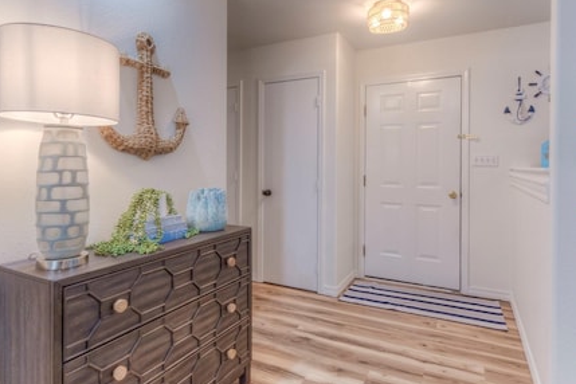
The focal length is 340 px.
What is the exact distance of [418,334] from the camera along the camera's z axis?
2364 mm

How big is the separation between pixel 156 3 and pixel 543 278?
237cm

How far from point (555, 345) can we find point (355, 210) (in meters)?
2.12

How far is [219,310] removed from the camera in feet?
5.41

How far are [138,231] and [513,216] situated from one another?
2807mm

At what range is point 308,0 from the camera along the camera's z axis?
2.26 meters

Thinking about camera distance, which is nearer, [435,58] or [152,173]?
[152,173]

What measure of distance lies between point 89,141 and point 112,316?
2.38 ft

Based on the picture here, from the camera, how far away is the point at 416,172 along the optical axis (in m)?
3.19

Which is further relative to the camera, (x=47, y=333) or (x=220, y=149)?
(x=220, y=149)

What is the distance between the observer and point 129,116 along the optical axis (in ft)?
5.14

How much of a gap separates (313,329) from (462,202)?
68.2 inches

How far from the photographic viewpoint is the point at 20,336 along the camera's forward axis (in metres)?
1.11

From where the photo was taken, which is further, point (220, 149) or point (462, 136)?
point (462, 136)

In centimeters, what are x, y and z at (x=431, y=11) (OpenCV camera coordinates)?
(109, -138, 242)

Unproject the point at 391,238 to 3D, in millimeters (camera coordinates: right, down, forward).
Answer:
(1028, 441, 3358)

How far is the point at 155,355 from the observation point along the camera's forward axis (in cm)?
135

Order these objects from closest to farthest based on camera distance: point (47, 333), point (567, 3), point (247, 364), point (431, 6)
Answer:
1. point (47, 333)
2. point (567, 3)
3. point (247, 364)
4. point (431, 6)

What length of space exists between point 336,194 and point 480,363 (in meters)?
1.55

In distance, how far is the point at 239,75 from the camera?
3.34 metres

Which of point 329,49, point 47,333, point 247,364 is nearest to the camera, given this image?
point 47,333

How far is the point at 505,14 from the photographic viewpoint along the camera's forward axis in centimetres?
245

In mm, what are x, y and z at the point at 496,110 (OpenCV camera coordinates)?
(1809, -714, 2828)
